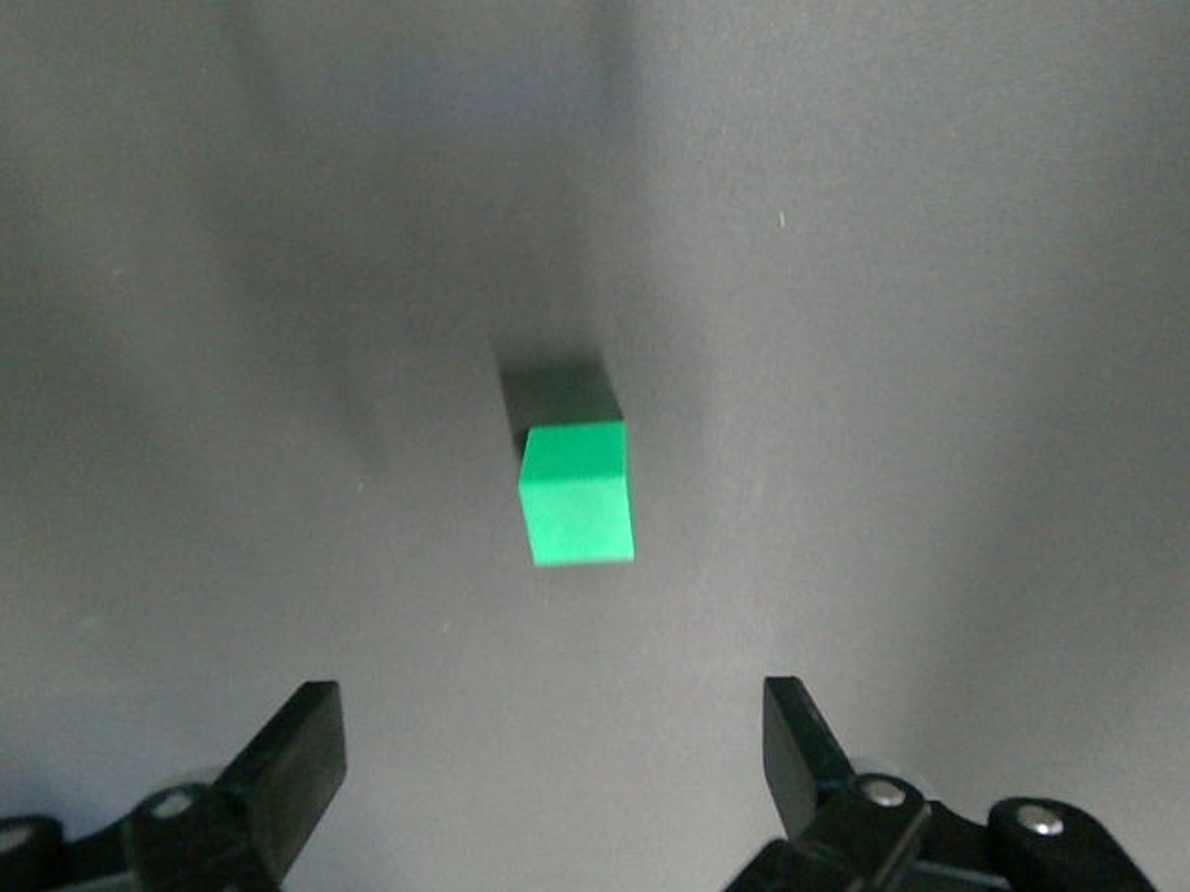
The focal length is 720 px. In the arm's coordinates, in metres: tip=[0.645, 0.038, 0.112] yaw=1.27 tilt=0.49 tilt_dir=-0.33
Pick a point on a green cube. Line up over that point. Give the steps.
Green cube: pixel (577, 502)
Spot straight below the gripper: (571, 502)
Offset right in the image ≈ 0.001 m
Offset up in the image ≈ 0.000 m
Image right, in the arm's axes = (cos(yaw), sin(yaw)) = (cos(1.27), sin(1.27)) = (0.296, 0.955)
Image up, in the arm's axes = (-sin(yaw), cos(yaw)) = (-0.955, 0.296)
Move = offset right × image right + offset up × image up = 0.001 × (0.296, 0.955) + 0.000 × (-0.955, 0.296) = (0.000, 0.001) m
New position = tip + move = (0.645, 0.038) + (0.000, 0.001) = (0.645, 0.039) m
Distance to move = √(0.000² + 0.001²) = 0.001 m
Lined up already (within 0.02 m)? 0.001 < 0.02, so yes
